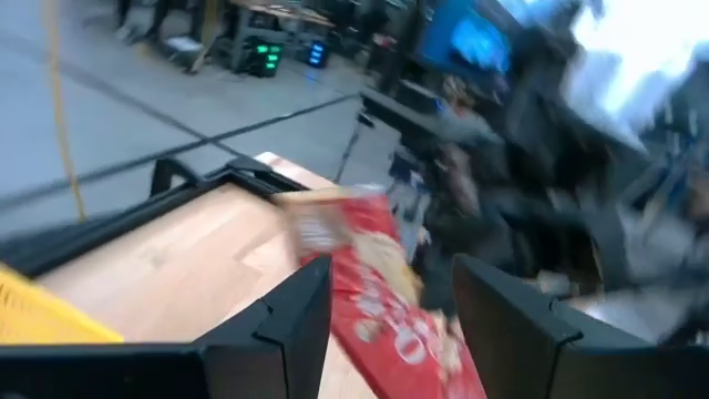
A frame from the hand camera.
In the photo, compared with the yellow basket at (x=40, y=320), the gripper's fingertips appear higher.
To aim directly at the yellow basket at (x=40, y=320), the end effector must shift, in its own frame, down.
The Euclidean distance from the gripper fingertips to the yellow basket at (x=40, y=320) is 29.5 centimetres.
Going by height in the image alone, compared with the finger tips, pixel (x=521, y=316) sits lower.
